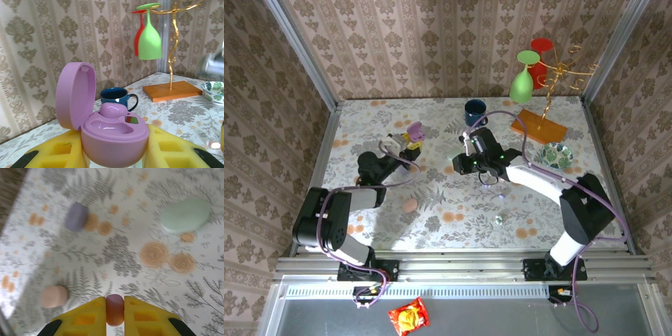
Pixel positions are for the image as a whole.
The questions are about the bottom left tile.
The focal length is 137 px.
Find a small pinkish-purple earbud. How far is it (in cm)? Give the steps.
Position in the image: (114, 309)
Edges: (114, 294), (115, 325)
Size in the image = √((115 - 114)² + (325 - 294)²) = 31 px
Actual size ≈ 2.0 cm
Distance from the camera = focal length × actual size / size in the image = 137 × 2.0 / 31 = 8.8 cm
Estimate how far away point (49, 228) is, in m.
0.348
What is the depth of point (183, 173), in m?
0.213
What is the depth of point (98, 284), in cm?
24.8
